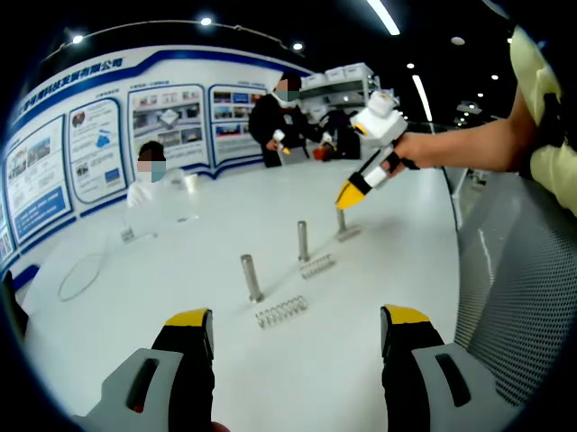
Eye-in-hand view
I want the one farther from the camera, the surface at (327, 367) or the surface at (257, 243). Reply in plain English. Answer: Probably the surface at (257, 243).
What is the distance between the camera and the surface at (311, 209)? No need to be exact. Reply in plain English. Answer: Roughly 0.46 m.
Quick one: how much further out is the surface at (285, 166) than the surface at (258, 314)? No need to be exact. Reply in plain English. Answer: It's 1.21 m deeper.
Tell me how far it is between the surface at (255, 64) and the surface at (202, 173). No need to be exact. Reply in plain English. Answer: It comes to 1.80 m.
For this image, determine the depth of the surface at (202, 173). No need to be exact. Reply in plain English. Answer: It's roughly 2.09 m from the lens.
